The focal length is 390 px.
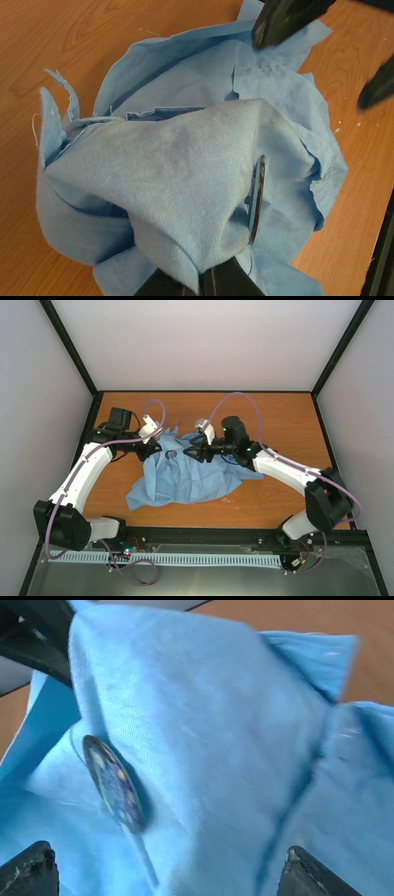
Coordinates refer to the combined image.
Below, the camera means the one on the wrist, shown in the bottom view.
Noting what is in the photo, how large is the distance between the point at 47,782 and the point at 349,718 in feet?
0.537

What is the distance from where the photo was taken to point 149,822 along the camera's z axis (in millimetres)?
151

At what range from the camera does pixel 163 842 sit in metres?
0.148

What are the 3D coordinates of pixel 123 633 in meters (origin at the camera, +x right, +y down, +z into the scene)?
(-0.028, -0.043, 0.141)

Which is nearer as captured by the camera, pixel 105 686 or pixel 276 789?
pixel 105 686

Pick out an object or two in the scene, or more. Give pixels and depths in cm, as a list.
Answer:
- brooch (113, 782): 15.1 cm

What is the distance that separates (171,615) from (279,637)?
6.0 cm

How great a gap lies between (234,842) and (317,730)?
7.1 centimetres

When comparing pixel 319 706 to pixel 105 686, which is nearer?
pixel 105 686

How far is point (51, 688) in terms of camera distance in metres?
0.187

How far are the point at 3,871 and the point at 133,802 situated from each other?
0.244ft

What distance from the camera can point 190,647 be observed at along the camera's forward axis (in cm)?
15.2

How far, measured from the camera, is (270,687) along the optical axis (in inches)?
6.76

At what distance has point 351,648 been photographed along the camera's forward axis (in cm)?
17.8

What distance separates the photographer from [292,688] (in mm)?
181

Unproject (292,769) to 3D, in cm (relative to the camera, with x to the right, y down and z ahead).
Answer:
(4.1, 0.9, 17.2)

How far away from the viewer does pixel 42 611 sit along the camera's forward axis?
0.138 metres

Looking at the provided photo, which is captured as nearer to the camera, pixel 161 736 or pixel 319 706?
pixel 161 736
